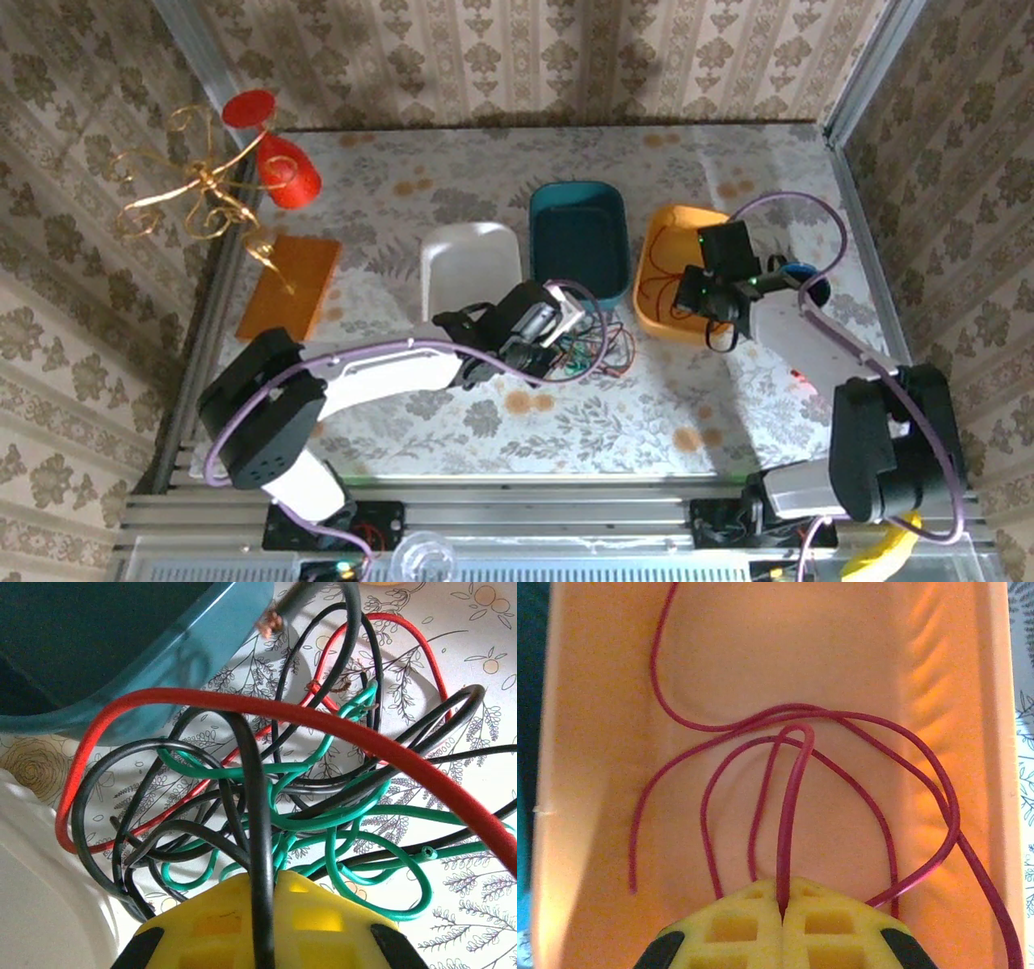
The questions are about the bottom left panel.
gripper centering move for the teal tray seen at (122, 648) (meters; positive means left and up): [0.080, 0.060]
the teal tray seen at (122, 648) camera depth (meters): 0.174
